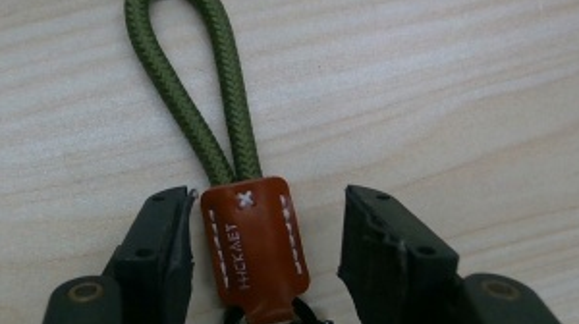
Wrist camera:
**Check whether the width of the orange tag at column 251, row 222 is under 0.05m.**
Yes

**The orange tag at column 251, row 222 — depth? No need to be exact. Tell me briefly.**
The camera sees the orange tag at column 251, row 222 at a depth of 11cm.

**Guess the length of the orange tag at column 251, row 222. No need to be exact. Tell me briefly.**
In real life, the orange tag at column 251, row 222 is about 4cm long.

